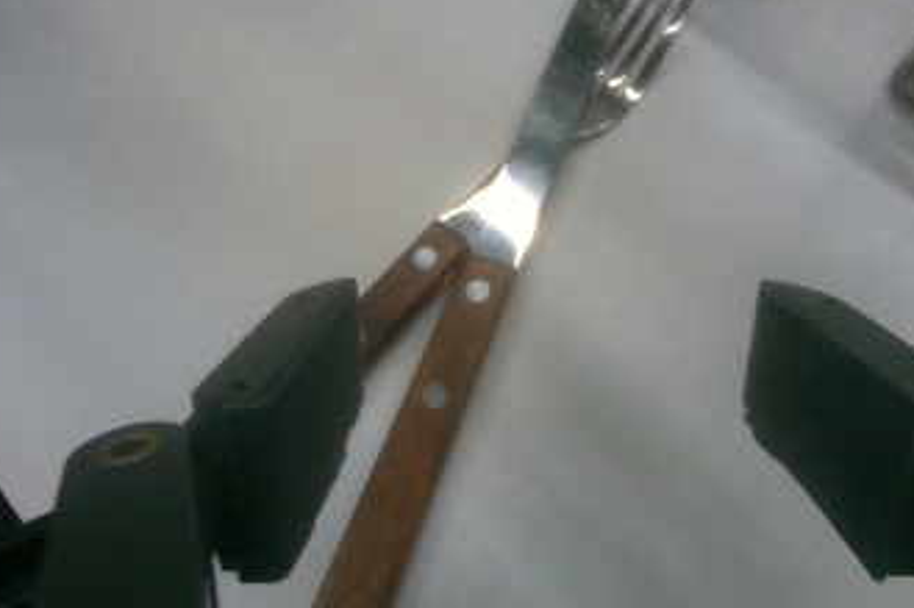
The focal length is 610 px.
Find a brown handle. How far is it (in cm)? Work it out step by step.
Pixel: (368, 570)
Endpoints: (392, 429), (446, 452)
Size in the image = sqrt((446 - 392)^2 + (452 - 429)^2) = 59 px
Physical size: about 1.3 cm
Depth = focal length * physical size / size in the image = 610 * 1.3 / 59 = 13.4 cm
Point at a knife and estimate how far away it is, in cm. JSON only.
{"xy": [468, 248], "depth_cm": 15.6}
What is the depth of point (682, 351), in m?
0.153
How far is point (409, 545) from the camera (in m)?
0.132
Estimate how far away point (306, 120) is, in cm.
18.2
